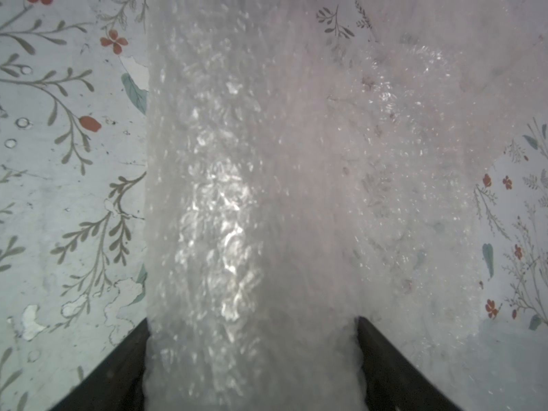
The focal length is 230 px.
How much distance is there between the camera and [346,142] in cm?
20.4

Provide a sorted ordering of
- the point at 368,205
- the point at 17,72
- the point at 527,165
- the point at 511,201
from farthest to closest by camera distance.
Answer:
the point at 527,165 > the point at 511,201 > the point at 368,205 > the point at 17,72

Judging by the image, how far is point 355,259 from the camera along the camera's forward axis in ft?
0.618

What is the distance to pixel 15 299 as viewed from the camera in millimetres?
103

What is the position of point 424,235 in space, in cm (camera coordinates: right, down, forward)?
(13.8, 2.6, 22.4)

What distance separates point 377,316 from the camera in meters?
0.188

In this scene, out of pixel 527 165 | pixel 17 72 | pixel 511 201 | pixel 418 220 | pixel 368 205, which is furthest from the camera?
pixel 527 165

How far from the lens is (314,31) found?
0.210 meters

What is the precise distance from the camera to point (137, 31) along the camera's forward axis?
5.70 inches

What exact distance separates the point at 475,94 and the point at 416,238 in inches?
8.13

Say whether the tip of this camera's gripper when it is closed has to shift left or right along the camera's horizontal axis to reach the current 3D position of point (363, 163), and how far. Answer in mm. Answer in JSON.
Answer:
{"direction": "right", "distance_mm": 85}

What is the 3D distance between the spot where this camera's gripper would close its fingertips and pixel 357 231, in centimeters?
12.6

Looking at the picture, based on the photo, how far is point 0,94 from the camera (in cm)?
11.1

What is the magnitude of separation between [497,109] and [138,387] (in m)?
0.439

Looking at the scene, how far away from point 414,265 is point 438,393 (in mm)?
168

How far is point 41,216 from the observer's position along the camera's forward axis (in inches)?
4.37

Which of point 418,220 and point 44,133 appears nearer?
point 44,133

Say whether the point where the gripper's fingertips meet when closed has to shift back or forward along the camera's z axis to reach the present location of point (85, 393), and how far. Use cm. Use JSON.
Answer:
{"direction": "back", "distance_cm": 3.9}

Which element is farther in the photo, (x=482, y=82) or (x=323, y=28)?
(x=482, y=82)

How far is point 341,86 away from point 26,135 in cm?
22.9

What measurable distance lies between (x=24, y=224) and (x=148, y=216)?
58 millimetres

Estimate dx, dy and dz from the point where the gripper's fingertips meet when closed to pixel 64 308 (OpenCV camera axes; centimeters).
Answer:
(-10.0, 0.0, 1.4)

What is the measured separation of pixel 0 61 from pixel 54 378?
159 millimetres

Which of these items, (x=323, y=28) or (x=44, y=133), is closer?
(x=44, y=133)

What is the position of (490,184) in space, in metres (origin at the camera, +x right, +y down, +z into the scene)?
(0.244, -0.022, 0.281)

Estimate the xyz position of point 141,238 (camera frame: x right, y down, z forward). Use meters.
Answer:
(-0.078, 0.018, 0.128)

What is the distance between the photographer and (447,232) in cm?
23.8
